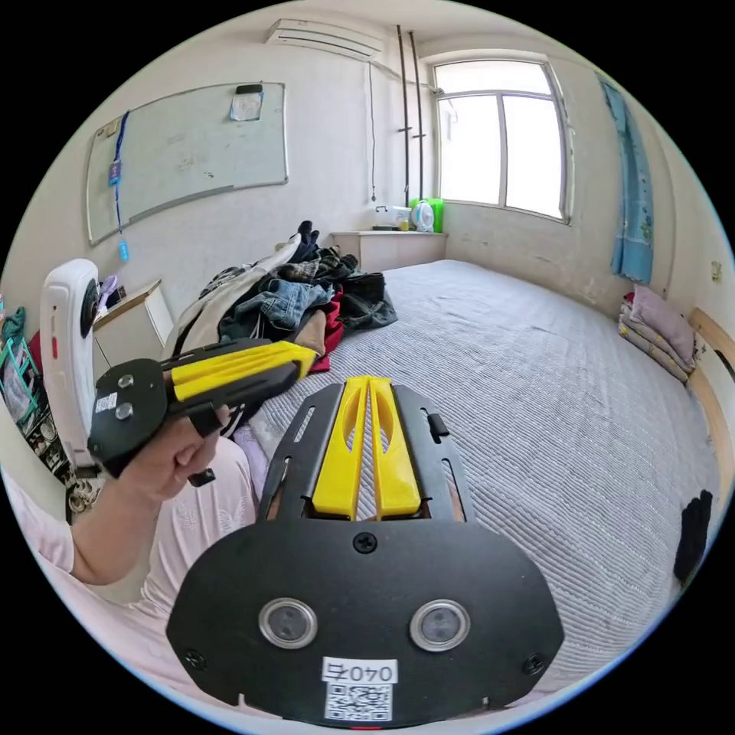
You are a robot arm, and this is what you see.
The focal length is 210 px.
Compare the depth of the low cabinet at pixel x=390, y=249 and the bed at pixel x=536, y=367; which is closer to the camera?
That would be the bed.

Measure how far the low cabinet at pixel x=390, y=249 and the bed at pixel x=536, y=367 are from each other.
Looks like 46.7 inches.

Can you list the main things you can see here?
Bed, clothes, whiteboard, window, curtain, air conditioner, grippers

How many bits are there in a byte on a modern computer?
Eight bits

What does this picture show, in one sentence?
It shows a person holding a black and yellow gripper beside a bed with a pile of clothes on it, with another gripper of the same kind in the foreground.

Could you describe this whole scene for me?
This is a bright bedroom seen through a round fisheye lens, with a large bed under a grey ribbed cover and a heap of clothes piled on it. A whiteboard and an air conditioner hang on the pale walls, and a blue curtain hangs to the right of the window. In the foreground are two black grippers with yellow jaws, one of them held in a person's hand.

